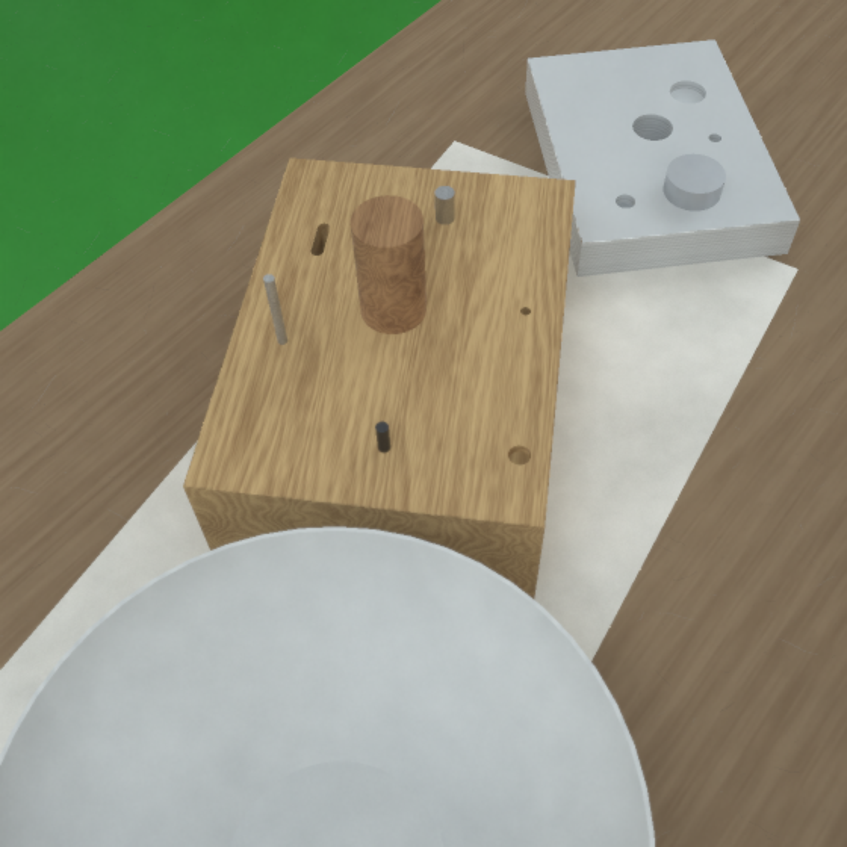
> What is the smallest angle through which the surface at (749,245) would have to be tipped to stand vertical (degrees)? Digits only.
0
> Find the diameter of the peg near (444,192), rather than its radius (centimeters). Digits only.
1.0
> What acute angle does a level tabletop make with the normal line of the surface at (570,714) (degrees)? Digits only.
32
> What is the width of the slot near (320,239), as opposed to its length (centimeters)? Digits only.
0.7
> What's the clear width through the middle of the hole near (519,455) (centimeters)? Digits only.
1.0
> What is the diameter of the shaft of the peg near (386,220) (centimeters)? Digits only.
3.3
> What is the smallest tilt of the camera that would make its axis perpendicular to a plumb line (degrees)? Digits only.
55
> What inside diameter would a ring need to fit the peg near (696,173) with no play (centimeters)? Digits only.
3.4
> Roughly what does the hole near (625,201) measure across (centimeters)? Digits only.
1.2
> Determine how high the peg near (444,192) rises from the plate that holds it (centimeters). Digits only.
1.8
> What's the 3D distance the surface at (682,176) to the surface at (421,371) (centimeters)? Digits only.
22.8
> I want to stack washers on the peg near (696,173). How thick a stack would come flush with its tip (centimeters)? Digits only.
1.4
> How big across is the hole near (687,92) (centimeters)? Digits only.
2.4
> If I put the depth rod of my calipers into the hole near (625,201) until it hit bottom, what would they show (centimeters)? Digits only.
0.7
